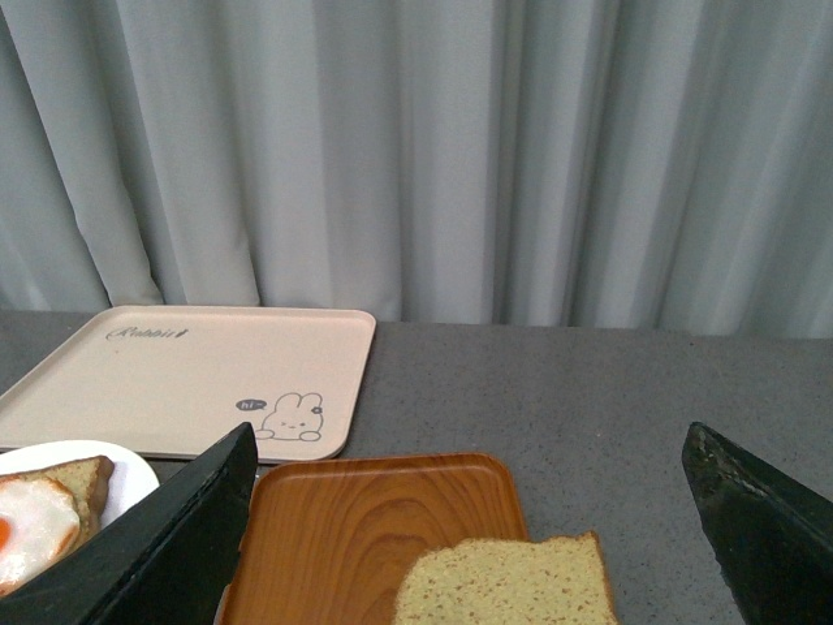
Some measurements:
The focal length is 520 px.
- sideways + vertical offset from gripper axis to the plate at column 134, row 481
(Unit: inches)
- Left 9.3 inches; down 9.9 inches.
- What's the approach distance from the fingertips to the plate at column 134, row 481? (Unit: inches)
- 8.5 inches.
